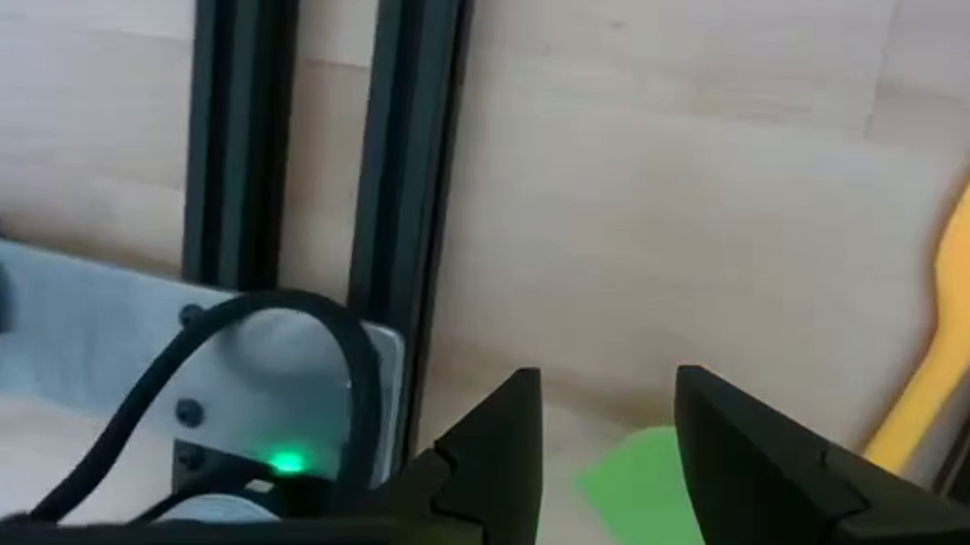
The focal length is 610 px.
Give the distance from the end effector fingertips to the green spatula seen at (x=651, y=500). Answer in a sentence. Distance from the claw tips to the green spatula seen at (x=651, y=500) is estimated at 77 mm.
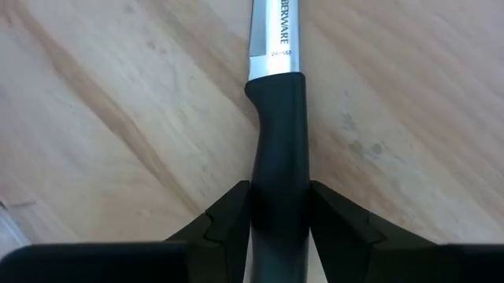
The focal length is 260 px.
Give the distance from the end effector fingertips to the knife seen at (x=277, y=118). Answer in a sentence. Distance from the claw tips to the knife seen at (x=277, y=118) is estimated at 35 mm.
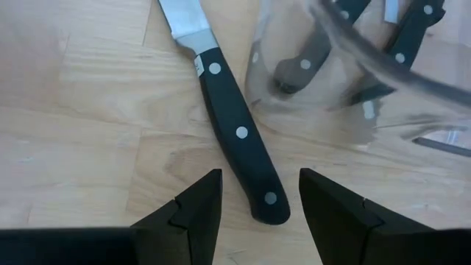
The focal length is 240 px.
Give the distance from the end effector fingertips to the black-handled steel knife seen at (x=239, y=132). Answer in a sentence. Distance from the claw tips to the black-handled steel knife seen at (x=239, y=132) is estimated at 28 mm.
